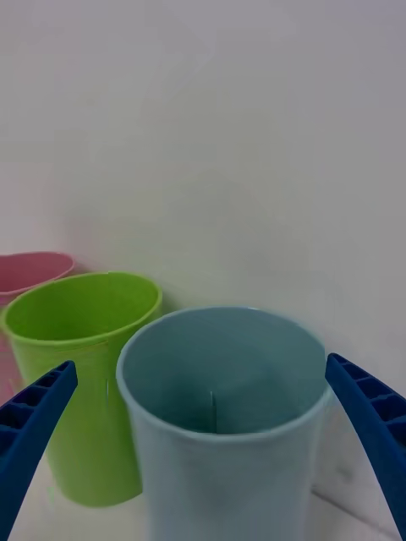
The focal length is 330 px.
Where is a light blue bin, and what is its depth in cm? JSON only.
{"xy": [223, 456], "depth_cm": 19.4}
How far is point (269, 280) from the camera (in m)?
0.327
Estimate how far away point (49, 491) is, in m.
0.388
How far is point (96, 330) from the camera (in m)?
0.441
